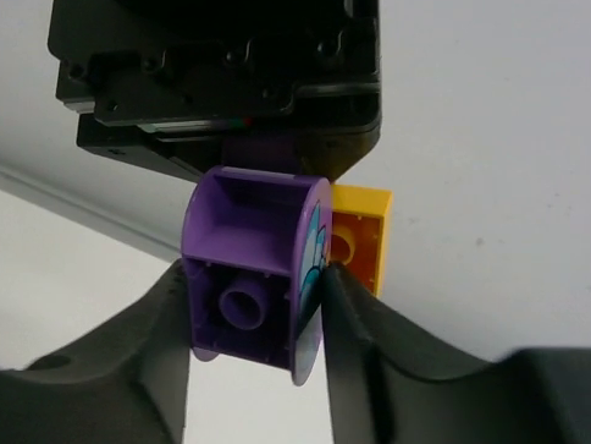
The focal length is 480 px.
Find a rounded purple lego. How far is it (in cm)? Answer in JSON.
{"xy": [255, 268], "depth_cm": 11.3}
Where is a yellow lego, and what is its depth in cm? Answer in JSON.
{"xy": [362, 237], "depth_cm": 15.8}
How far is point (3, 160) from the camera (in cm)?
59.0
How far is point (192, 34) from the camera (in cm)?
10.7
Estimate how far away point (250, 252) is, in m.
0.12
